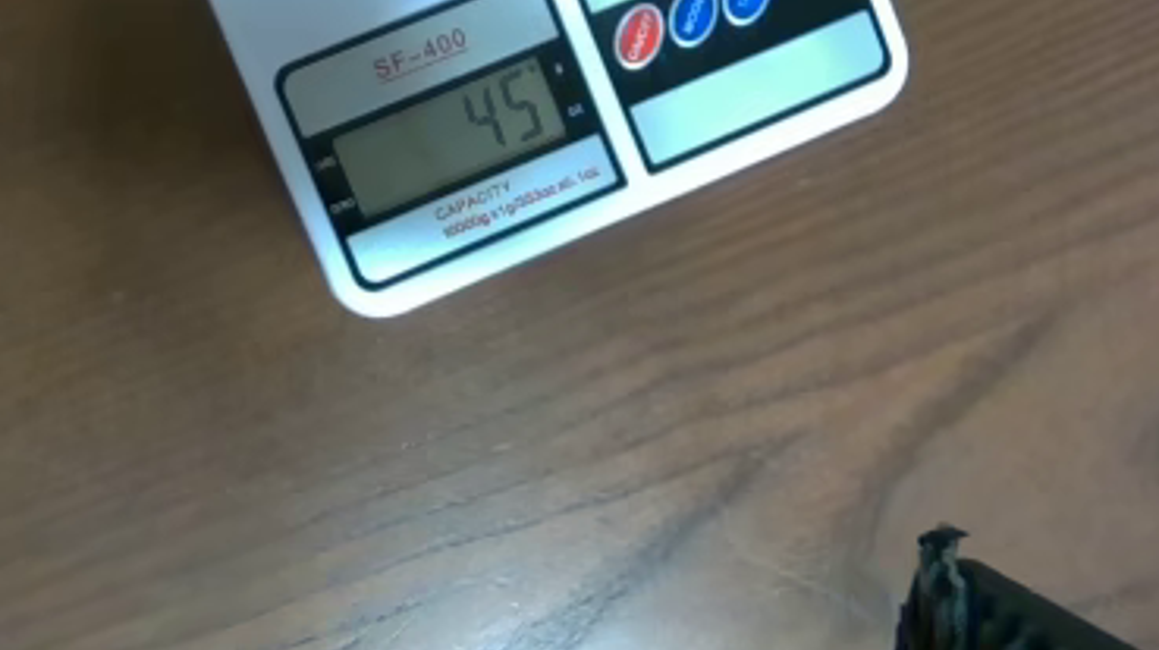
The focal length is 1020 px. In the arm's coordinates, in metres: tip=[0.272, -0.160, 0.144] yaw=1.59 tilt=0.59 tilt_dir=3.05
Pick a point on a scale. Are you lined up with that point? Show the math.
Scale: at (557, 17)
Where the gripper would land: (384, 479)
Gap right in the picture ≈ 0.038 m
Gap up in the picture ≈ 0.106 m
Picture right, in the arm's axes = (cos(yaw), sin(yaw)) = (cos(1.59), sin(1.59)) = (-0.019, 1.000)
Picture up, in the arm's axes = (-sin(yaw), cos(yaw)) = (-1.000, -0.019)
Move = gap right * picture right + gap up * picture up = 0.038 * (-0.019, 1.000) + 0.106 * (-1.000, -0.019) = (-0.107, 0.036) m
Target = tip + move = (0.272, -0.160) + (-0.107, 0.036) = (0.165, -0.124) m
Length of the move = sqrt((-0.107)^2 + 0.036^2) = 0.113 m
Lined up (within 0.02 m)? 0.113 >= 0.02, so no
